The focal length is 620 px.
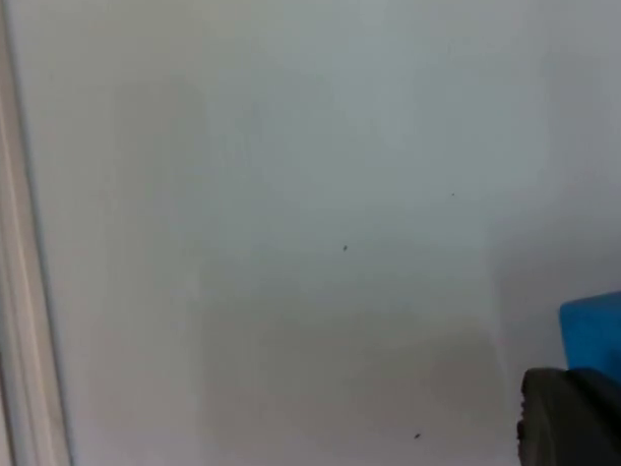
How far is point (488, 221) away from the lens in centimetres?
14.6

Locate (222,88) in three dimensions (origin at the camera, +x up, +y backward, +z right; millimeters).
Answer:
(32, -138, -19)

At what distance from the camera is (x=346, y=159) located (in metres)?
0.14

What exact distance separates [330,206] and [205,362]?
4.4 cm

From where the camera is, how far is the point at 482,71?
14.9 cm

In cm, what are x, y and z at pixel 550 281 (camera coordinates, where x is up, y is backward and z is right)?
(-1.1, -14.8, 5.7)

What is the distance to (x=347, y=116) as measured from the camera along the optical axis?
14.3 cm

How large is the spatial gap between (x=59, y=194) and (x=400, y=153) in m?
0.07

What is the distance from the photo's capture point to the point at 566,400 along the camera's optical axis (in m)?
0.10

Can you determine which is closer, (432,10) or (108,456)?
(108,456)

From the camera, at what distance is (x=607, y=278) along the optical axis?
0.15 meters

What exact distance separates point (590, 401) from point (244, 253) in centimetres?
7.3

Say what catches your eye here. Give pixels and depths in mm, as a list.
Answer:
- blue cube (601, 329): 132 mm

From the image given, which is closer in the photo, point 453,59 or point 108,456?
point 108,456

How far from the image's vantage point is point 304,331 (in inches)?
5.37

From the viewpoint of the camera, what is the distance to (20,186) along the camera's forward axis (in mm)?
129

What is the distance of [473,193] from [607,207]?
0.114 feet
